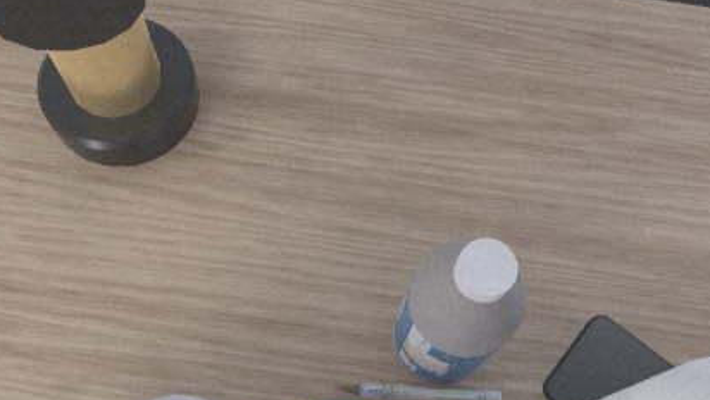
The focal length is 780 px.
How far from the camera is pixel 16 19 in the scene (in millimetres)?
414

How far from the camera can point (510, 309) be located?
412 millimetres

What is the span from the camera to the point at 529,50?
630mm

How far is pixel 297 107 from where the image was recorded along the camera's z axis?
23.63 inches

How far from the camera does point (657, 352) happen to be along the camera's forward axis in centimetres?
54.0

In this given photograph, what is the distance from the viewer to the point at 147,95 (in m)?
0.549

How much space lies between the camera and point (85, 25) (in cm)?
43.4

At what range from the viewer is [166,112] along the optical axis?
554mm
